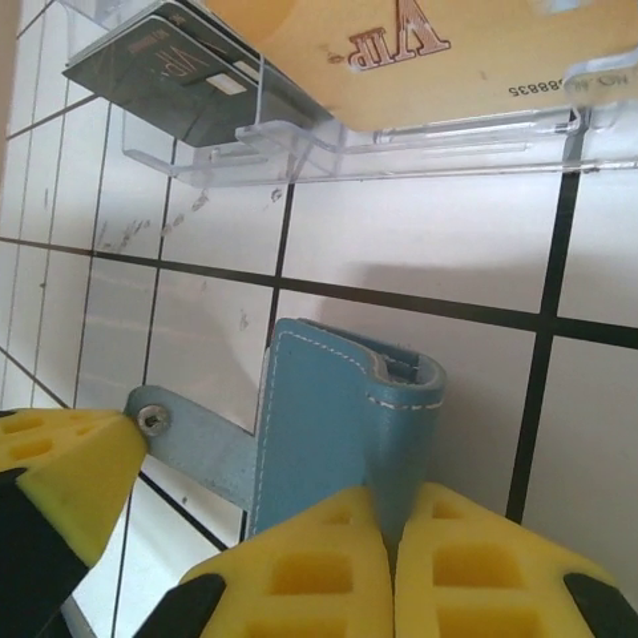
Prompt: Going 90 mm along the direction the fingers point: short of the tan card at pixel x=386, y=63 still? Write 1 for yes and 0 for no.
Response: 0

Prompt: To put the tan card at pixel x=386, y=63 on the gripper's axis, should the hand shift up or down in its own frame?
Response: up

